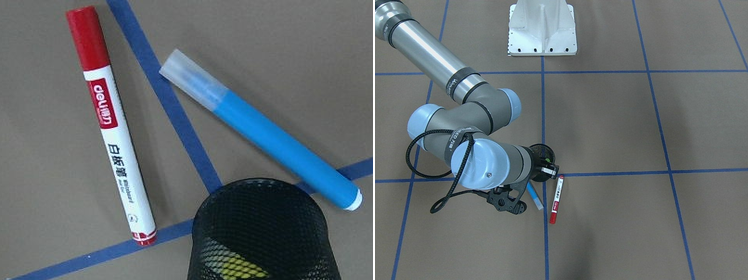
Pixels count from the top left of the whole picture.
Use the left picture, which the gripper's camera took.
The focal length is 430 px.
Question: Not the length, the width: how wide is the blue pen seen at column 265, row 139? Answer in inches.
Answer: 0.6 inches.

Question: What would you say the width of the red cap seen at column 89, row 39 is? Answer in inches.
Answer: 0.6 inches.

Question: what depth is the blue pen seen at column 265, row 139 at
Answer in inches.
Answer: 9.0 inches.

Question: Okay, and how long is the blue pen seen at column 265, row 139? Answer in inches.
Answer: 5.2 inches.

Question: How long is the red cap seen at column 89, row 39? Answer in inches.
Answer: 1.2 inches.

